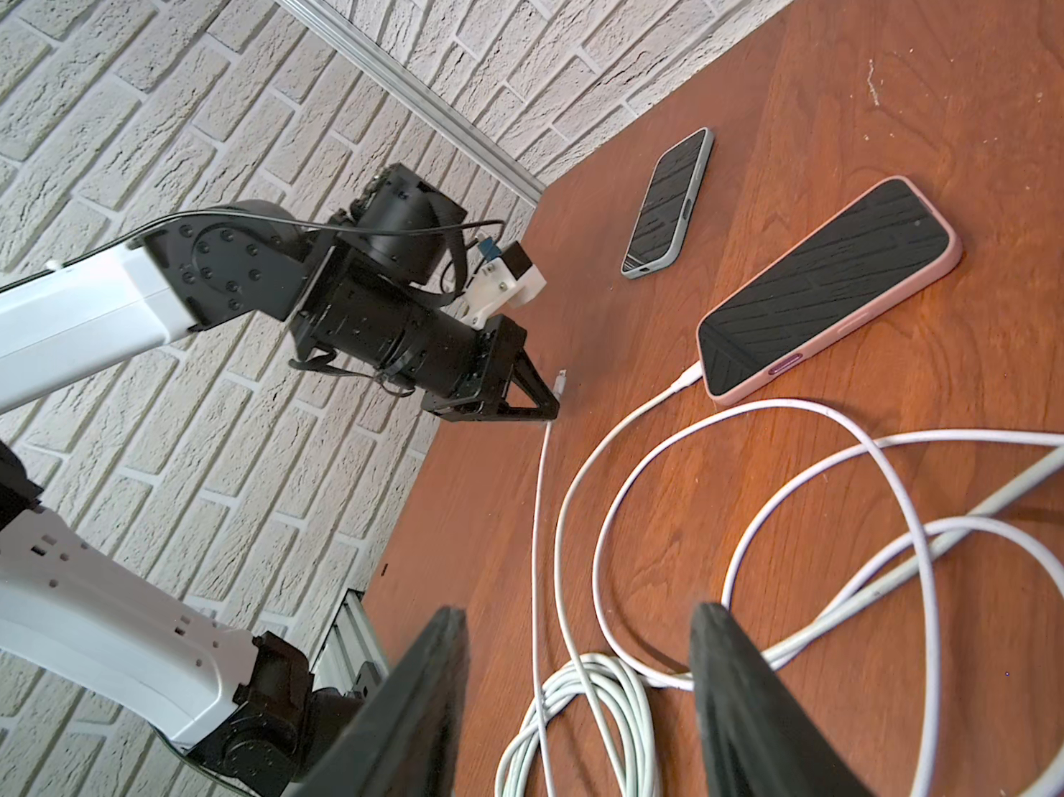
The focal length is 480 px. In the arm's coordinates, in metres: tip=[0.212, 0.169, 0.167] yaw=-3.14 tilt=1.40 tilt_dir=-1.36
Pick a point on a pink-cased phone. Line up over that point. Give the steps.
Pink-cased phone: pixel (945, 263)
Going straight down, the gripper lands at: (930, 760)
Error right in the picture: about 0.095 m
Error up in the picture: about 0.171 m
Picture right, in the arm's axes = (cos(yaw), sin(yaw)) = (cos(-3.14), sin(-3.14)) = (-1.000, -0.002)
Picture up, in the arm's axes = (-sin(yaw), cos(yaw)) = (0.002, -1.000)
Move = error right * picture right + error up * picture up = 0.095 * (-1.000, -0.002) + 0.171 * (0.002, -1.000) = (-0.095, -0.171) m
Goal = tip + move = (0.212, 0.169) + (-0.095, -0.171) = (0.117, -0.002) m
Distance to move = sqrt((-0.095)^2 + (-0.171)^2) = 0.196 m
Lined up to begin with (within 0.02 m)? 0.196 >= 0.02, so no
